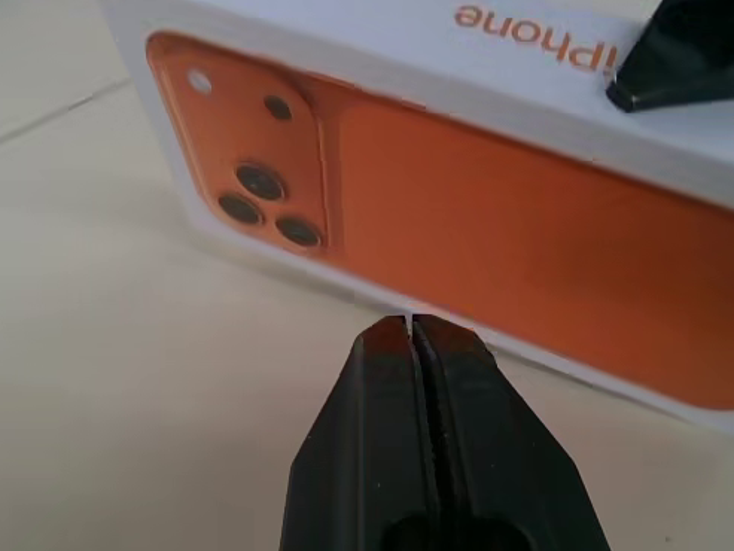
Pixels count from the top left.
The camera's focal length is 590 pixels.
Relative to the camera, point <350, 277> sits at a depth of 18.0 cm.
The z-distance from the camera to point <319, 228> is 16.5 cm.
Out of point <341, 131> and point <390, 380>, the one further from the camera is point <341, 131>.
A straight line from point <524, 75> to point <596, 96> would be 1.3 cm long.
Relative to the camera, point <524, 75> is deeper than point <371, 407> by 3.9 cm.
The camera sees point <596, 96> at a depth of 10.4 cm.
